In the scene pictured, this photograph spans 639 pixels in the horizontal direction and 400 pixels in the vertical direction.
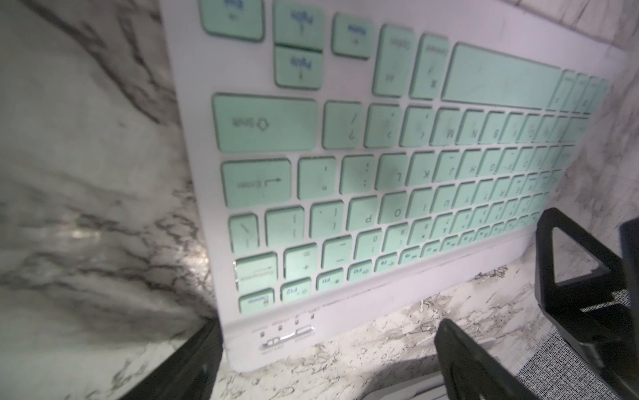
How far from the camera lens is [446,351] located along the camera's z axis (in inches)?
2.89

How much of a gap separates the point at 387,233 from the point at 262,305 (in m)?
0.06

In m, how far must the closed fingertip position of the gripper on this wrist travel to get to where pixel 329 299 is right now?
0.02

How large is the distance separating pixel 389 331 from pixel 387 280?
62 mm

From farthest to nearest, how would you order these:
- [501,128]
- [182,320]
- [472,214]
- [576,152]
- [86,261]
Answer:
[576,152]
[472,214]
[501,128]
[182,320]
[86,261]

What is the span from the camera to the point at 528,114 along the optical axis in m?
0.12

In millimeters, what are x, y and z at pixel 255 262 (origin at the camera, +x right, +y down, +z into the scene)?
(-26, 20, 82)

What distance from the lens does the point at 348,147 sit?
7.9 cm

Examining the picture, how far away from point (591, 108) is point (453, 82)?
136 mm

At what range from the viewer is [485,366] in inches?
2.53

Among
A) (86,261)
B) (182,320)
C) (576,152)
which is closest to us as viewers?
(86,261)

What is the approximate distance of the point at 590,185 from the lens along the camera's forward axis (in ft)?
0.71

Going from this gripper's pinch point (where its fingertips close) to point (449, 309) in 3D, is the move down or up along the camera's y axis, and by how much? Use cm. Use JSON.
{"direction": "down", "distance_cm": 3.6}

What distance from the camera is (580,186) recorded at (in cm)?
20.8

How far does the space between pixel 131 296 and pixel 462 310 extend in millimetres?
247

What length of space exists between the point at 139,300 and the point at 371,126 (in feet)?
0.32

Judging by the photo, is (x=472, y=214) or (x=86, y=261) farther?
(x=472, y=214)

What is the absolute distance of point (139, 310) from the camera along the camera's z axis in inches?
3.02

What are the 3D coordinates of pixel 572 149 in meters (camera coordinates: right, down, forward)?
(0.174, -0.036, 0.158)

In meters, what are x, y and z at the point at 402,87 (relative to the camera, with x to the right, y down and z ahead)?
(0.027, -0.039, 0.079)

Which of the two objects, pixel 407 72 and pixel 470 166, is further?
pixel 470 166

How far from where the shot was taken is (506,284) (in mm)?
235

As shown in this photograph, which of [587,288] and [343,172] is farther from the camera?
[587,288]

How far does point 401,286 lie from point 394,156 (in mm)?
82

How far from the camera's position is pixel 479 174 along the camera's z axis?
0.397 ft

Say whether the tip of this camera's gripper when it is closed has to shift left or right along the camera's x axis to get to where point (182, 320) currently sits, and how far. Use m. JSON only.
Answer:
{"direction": "left", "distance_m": 0.056}

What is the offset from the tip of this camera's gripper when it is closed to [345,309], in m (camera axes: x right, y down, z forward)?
(0.010, 0.003, 0.025)
